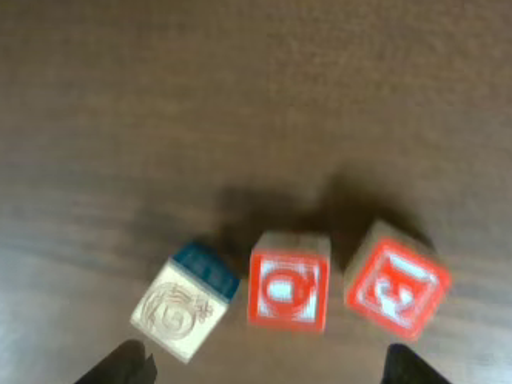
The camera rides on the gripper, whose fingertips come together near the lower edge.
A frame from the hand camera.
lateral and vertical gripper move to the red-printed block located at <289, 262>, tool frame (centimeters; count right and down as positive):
[1, 3]
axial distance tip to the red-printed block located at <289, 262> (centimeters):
9
